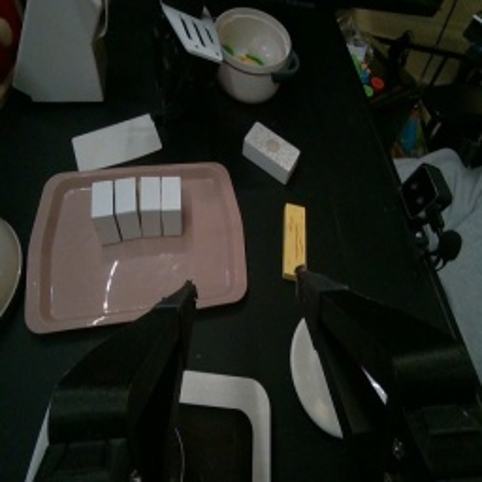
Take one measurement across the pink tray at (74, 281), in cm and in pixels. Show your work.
True span ≈ 22.8 cm
Edges: (29, 255), (241, 234)
Span in pixels = √((241 − 29)² + (255 − 234)²) = 213 px
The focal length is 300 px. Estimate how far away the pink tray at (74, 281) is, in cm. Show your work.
Distance from the camera = focal length × true span ÷ span in pixels = 300 × 22.8 ÷ 213 = 32.1 cm
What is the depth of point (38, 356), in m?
0.278
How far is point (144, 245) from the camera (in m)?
0.337
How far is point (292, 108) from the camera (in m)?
0.473
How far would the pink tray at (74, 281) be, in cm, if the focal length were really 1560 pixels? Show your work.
Distance from the camera = focal length × true span ÷ span in pixels = 1560 × 22.8 ÷ 213 = 167.0 cm
